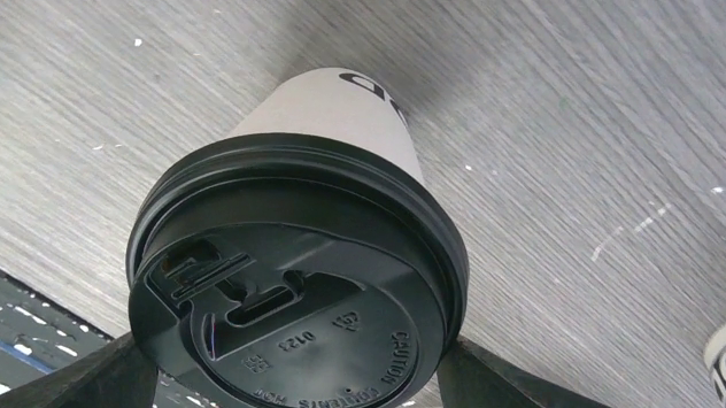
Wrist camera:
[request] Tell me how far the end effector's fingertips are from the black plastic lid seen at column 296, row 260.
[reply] Approximately 5.0 cm.
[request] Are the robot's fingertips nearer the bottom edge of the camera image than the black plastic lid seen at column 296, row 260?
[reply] Yes.
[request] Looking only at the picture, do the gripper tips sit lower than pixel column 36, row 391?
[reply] No.
